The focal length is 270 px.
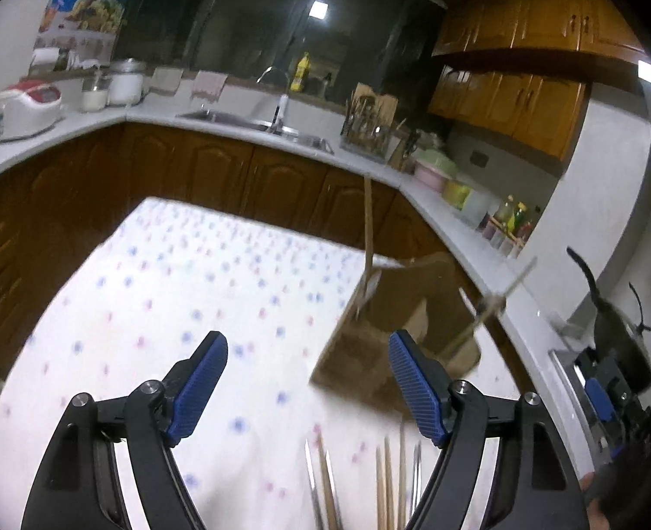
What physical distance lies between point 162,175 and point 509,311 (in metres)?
1.482

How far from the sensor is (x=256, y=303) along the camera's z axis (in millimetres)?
369

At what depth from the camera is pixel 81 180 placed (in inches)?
29.11

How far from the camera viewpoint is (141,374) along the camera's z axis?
21.4cm

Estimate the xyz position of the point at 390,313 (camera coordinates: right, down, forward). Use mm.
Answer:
(73, 54, 291)

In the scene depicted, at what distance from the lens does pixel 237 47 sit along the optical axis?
1.298m

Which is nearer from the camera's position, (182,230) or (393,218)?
(182,230)

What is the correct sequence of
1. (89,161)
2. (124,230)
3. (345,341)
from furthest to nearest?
(89,161), (124,230), (345,341)

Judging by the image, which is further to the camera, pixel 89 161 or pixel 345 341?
pixel 89 161

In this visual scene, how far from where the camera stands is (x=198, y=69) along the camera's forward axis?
1.341 meters

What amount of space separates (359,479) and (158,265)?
0.388 metres

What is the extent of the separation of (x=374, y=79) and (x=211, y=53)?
3.776ft

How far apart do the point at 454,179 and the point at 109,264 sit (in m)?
1.764

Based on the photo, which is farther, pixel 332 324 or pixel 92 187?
pixel 92 187

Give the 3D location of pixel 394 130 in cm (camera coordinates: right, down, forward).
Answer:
(44.0, -82.4, 146.7)

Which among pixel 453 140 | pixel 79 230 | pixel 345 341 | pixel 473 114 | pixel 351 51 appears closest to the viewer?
pixel 345 341

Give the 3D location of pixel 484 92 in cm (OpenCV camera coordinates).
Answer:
(85.9, -89.5, 101.0)

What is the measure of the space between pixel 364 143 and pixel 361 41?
2.704ft

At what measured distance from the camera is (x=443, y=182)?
4.823 feet

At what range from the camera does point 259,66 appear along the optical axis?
1397 mm

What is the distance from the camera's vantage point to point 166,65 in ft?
4.146

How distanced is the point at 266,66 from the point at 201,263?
5.513ft

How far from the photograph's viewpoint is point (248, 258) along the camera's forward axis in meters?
0.443
